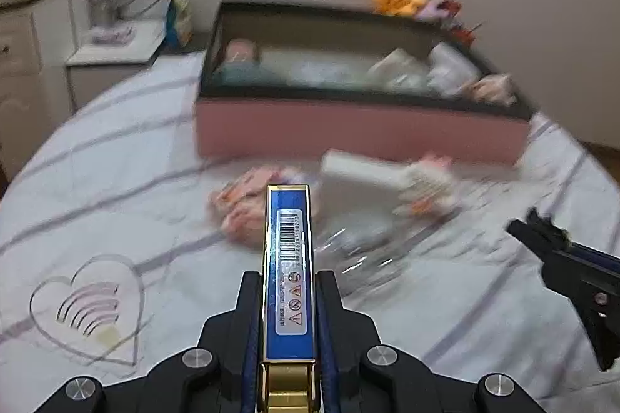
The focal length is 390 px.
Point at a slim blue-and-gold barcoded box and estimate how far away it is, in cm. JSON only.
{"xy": [287, 385], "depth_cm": 8.6}
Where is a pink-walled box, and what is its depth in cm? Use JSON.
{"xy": [259, 115], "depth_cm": 25.6}
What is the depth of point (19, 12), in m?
0.780
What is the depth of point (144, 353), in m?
0.154
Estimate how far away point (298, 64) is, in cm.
40.6
